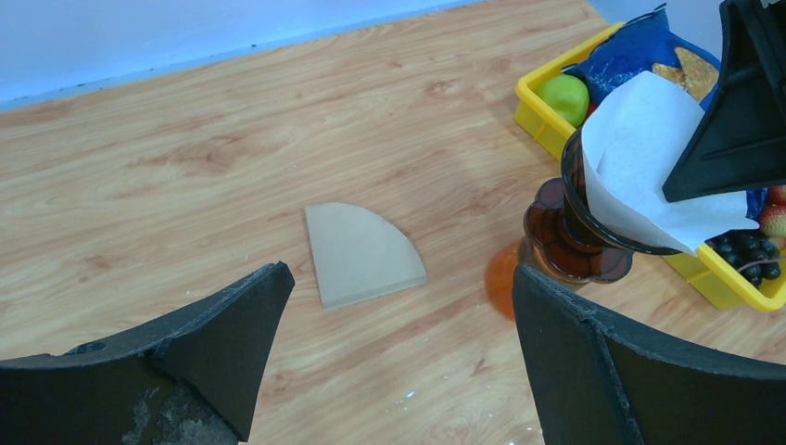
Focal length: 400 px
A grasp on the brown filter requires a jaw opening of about 0.106 m.
